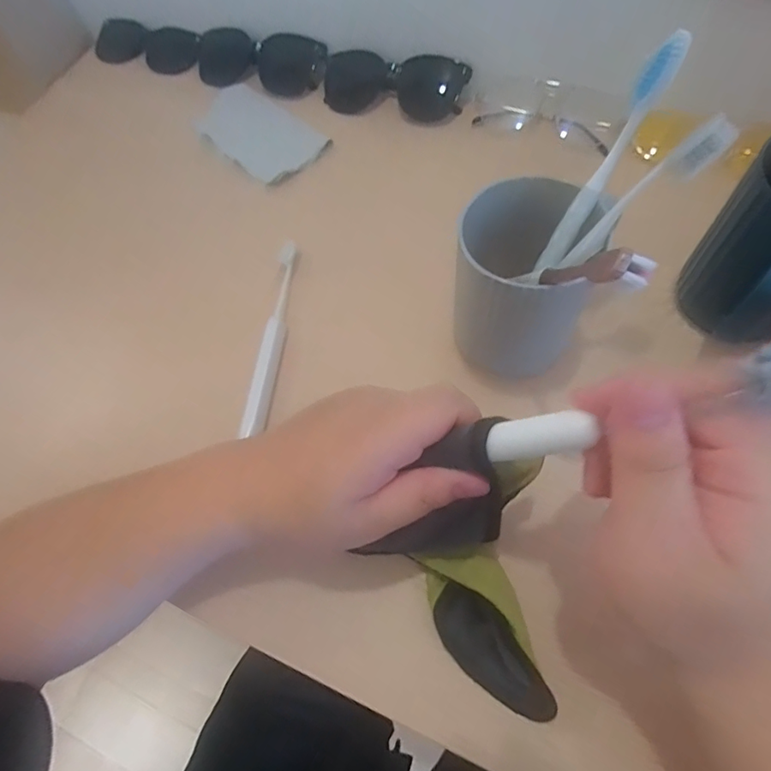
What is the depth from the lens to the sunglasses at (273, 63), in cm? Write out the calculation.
Opposite edges: (199, 50), (324, 72)
True size parallel to the image plane: about 12.6 cm
Size in the image = sqrt((324 - 199)^2 + (72 - 50)^2) = 127 px
Focal length: about 490 px
Distance = focal length * true size / size in the image = 490 * 12.6 / 127 = 48.6 cm
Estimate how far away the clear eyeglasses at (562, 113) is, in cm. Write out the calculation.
Opposite edges: (475, 96), (621, 130)
True size parallel to the image plane: about 13.4 cm
Size in the image = sqrt((621 - 475)^2 + (130 - 96)^2) = 150 px
Distance = focal length * true size / size in the image = 490 * 13.4 / 150 = 43.8 cm
